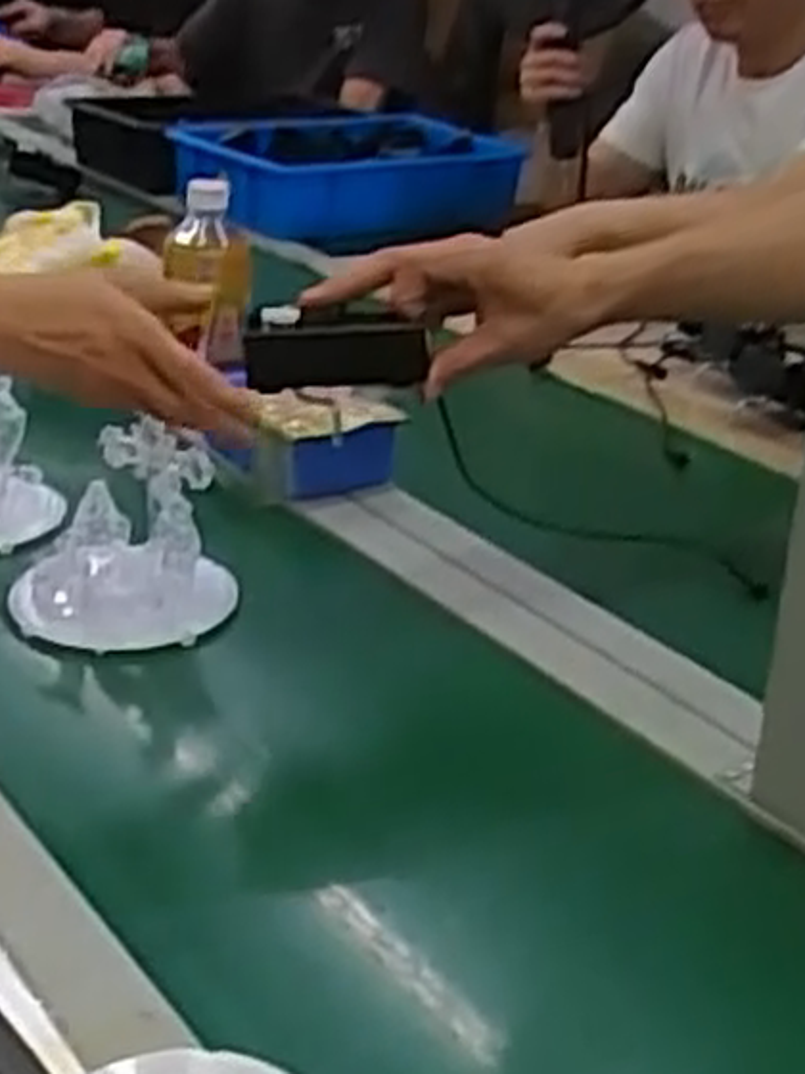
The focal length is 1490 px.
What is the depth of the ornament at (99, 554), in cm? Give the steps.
Endpoints: (139, 418), (137, 653)
Physical size ≈ 13.7 cm
Apparent size = √((139 - 137)² + (653 - 418)²) = 235 px
Distance from the camera = focal length × physical size / apparent size = 1490 × 13.7 / 235 = 86.9 cm
